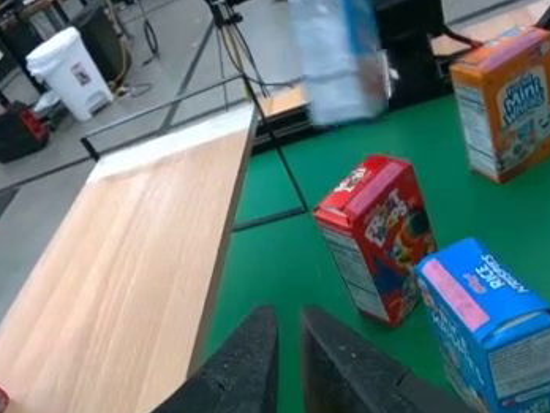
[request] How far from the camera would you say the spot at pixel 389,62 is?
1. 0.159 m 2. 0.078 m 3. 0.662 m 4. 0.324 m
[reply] 3
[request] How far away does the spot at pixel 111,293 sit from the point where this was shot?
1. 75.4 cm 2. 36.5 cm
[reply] 2
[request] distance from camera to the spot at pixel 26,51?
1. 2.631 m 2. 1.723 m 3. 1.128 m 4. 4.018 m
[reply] 4
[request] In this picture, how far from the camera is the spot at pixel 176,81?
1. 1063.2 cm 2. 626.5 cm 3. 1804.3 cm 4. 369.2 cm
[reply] 4
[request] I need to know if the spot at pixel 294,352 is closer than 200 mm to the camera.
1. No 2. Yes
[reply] 2
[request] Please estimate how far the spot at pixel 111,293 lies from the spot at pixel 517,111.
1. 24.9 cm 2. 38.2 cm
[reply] 2
